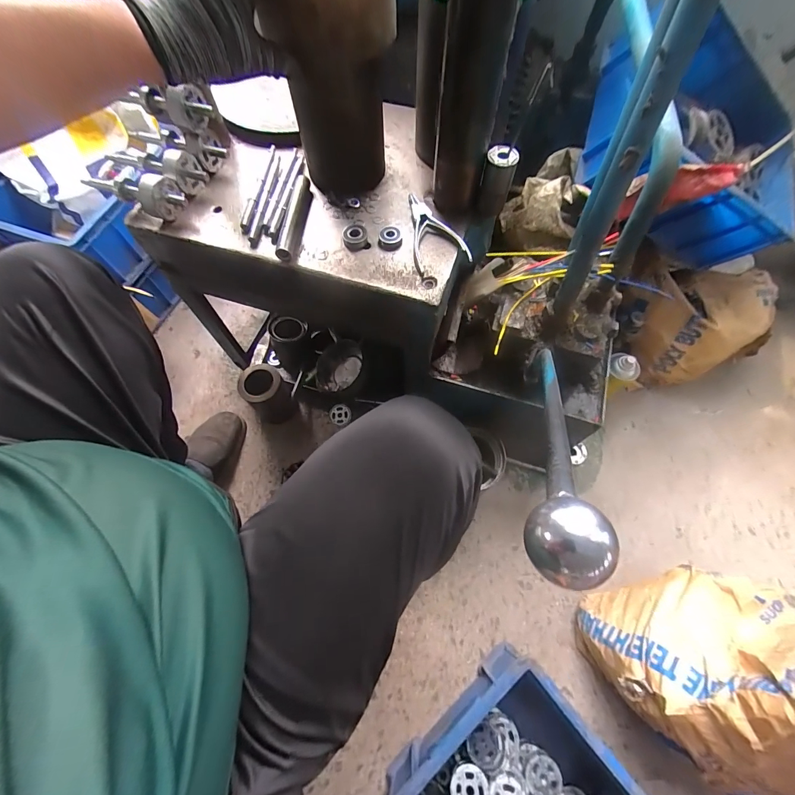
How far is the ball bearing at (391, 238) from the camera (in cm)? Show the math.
Edge pixels: (389, 225), (389, 251)
Actual span across the view: about 3.5 cm
Span in pixels = 251 - 225 = 26 px
Focal length: about 370 px
Depth = focal length * actual span / span in pixels = 370 * 3.5 / 26 = 49.8 cm
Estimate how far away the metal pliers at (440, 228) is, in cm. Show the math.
Edge pixels: (409, 193), (471, 262)
Actual span across the view: about 12.4 cm
Span in pixels = sqrt((471 - 409)^2 + (262 - 193)^2) = 93 px
Depth = focal length * actual span / span in pixels = 370 * 12.4 / 93 = 49.3 cm
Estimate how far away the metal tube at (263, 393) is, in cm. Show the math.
Edge pixels: (246, 368), (290, 419)
Actual span across the view: about 14.8 cm
Span in pixels = sqrt((290 - 246)^2 + (419 - 368)^2) = 67 px
Depth = focal length * actual span / span in pixels = 370 * 14.8 / 67 = 81.7 cm
